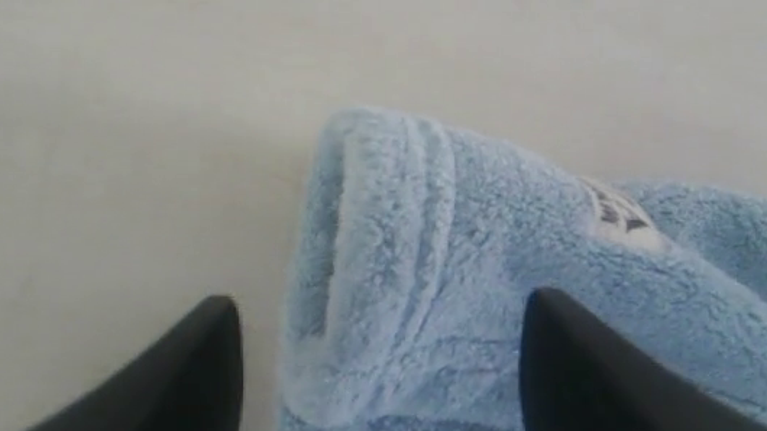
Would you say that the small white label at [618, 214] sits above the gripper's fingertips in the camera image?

Yes.

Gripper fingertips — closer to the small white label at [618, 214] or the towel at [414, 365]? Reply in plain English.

From the fingertips, the nearer of the small white label at [618, 214] and the towel at [414, 365] is the towel.

